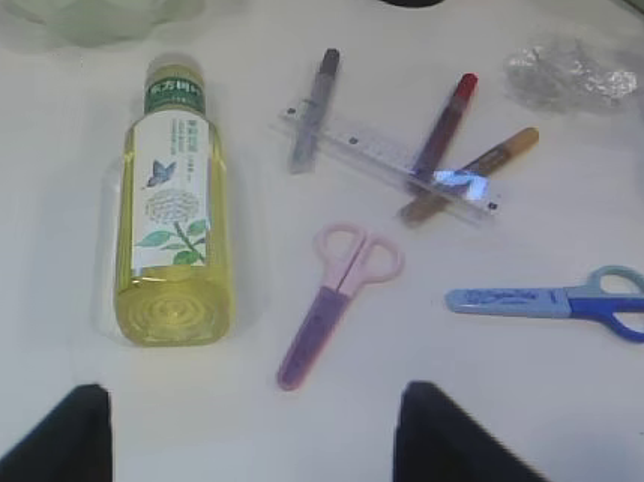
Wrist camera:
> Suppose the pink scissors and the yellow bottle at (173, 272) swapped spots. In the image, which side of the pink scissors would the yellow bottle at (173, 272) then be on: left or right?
right
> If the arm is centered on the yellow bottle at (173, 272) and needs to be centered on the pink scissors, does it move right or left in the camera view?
right
